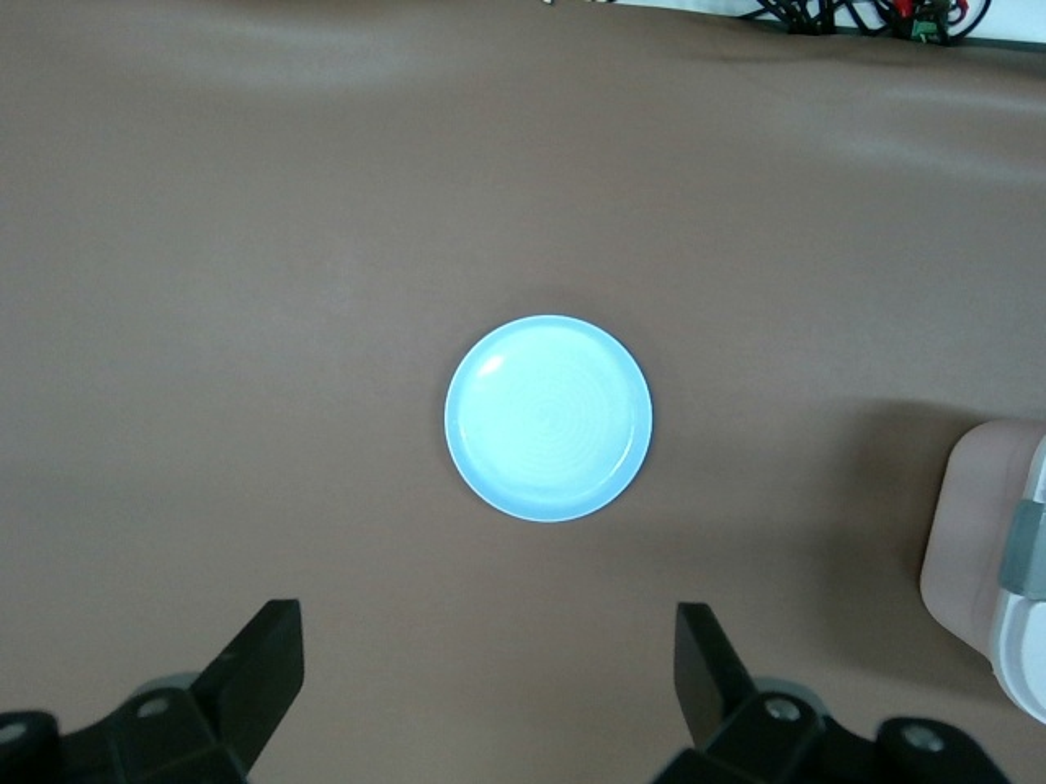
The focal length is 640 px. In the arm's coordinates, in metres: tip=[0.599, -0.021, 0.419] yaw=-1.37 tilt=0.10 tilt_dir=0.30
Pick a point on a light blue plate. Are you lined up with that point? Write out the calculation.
Light blue plate: at (549, 417)
Where the gripper would land: (523, 472)
Error right in the image ≈ 0.025 m
Error up in the image ≈ 0.049 m
Image right, in the arm's axes = (cos(yaw), sin(yaw)) = (cos(-1.37), sin(-1.37)) = (0.199, -0.980)
Image up, in the arm's axes = (-sin(yaw), cos(yaw)) = (0.980, 0.199)
Move = error right × image right + error up × image up = 0.025 × (0.199, -0.980) + 0.049 × (0.980, 0.199) = (0.053, -0.015) m
Goal = tip + move = (0.599, -0.021) + (0.053, -0.015) = (0.652, -0.036) m
Length of the move = √(0.053² + (-0.015)²) = 0.055 m
Lined up (within 0.02 m)? 0.055 ≥ 0.02, so no
